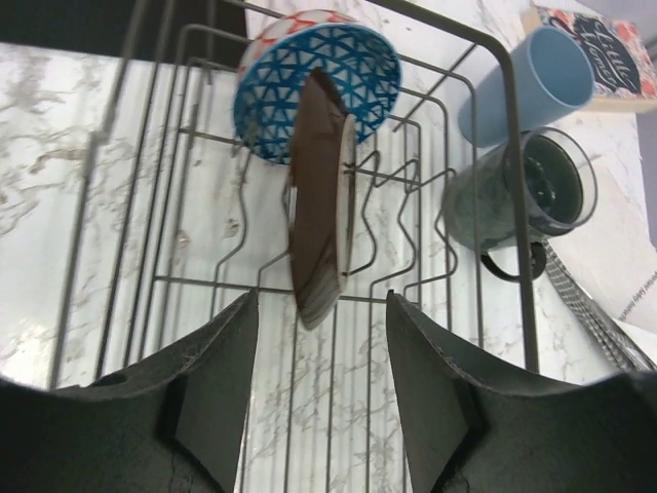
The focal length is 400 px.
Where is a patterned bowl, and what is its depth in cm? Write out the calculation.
Pixel: (306, 40)
Opposite edges: (233, 106), (398, 56)
Span in pixels = √((398 - 233)² + (106 - 56)²) = 172 px
Physical span ≈ 10.7 cm
Distance from the camera = focal length × physical span / span in pixels = 400 × 10.7 / 172 = 24.9 cm
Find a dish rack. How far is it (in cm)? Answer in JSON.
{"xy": [167, 168], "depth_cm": 30.3}
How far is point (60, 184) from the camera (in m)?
0.274
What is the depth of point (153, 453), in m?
0.061
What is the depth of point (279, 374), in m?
0.300
